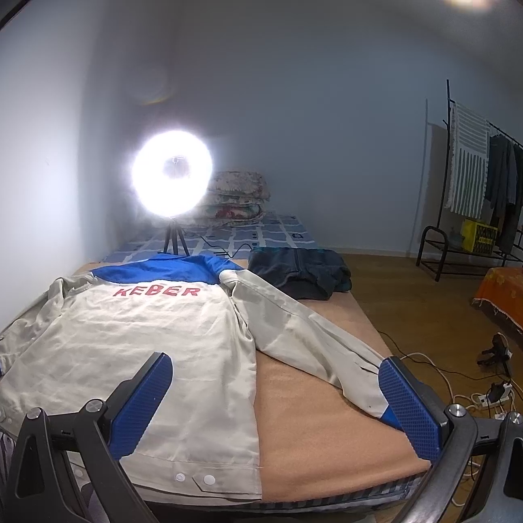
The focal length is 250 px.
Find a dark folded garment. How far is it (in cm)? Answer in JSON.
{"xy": [300, 274], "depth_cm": 60.1}
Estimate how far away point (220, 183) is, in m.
1.241
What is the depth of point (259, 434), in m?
0.285
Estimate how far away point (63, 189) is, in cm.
59.1
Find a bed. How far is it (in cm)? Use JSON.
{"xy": [312, 414], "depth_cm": 32.6}
